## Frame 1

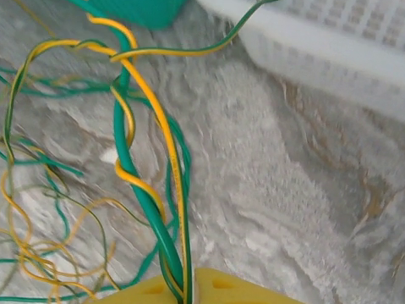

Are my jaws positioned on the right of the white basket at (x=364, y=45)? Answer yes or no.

no

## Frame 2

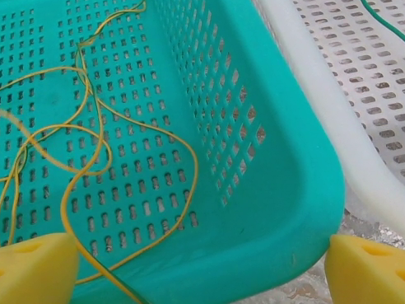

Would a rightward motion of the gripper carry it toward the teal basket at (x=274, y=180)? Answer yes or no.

yes

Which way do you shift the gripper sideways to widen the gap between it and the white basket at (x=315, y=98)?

left

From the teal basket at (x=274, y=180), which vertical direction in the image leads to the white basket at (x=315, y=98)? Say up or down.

up

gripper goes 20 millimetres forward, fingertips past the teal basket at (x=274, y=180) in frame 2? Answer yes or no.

no

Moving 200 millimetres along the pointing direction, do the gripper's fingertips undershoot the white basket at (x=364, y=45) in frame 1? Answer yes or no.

no

